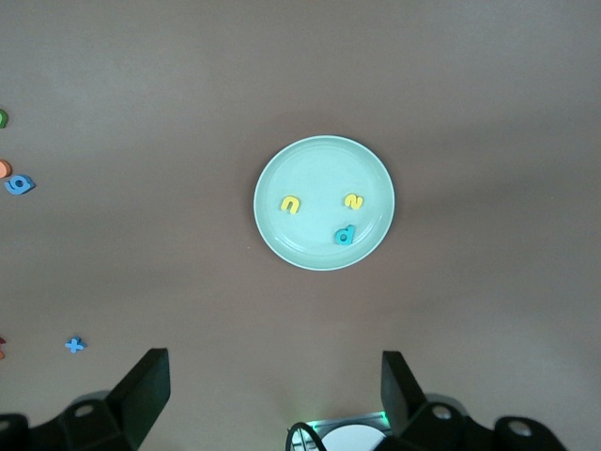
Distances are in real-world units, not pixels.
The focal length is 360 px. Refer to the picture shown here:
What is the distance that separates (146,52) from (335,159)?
11.20 inches

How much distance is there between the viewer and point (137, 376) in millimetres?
125

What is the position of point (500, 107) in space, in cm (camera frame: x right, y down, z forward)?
(27.1, -16.3, 49.2)

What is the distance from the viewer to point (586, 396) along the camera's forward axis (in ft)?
2.185

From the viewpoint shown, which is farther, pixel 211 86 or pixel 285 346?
pixel 285 346

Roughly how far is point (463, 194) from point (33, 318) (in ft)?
2.354

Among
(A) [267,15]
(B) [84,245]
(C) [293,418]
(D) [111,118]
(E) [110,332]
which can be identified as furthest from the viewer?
(C) [293,418]

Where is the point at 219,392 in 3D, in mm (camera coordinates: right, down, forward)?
(-151, 299, 655)

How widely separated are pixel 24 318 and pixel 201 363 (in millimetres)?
300

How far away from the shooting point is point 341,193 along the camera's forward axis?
527mm

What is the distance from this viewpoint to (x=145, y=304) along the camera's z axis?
59.2 centimetres

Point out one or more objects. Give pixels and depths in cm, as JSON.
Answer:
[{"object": "green plate", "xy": [310, 240], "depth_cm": 55.0}]

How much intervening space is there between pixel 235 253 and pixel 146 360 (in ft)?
1.410

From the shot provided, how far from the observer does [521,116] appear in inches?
19.57

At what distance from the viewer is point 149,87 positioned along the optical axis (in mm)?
480

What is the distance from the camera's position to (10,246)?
0.555 meters

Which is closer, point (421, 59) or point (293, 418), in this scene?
point (421, 59)

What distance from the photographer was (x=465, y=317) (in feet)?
1.985
